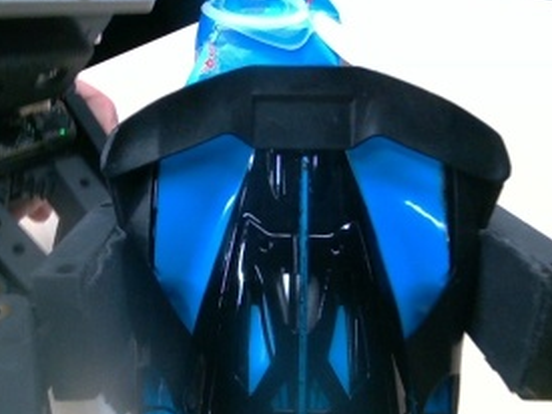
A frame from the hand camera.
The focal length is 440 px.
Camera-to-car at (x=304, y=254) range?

7.8 centimeters

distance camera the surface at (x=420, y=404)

7.7 centimeters

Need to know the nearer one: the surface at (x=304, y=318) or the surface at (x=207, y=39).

The surface at (x=304, y=318)

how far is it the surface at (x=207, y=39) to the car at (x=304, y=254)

26.5 centimeters

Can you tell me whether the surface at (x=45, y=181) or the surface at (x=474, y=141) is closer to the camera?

The surface at (x=474, y=141)

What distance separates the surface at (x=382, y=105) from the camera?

6.9 centimeters

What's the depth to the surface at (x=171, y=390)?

7.6 centimeters

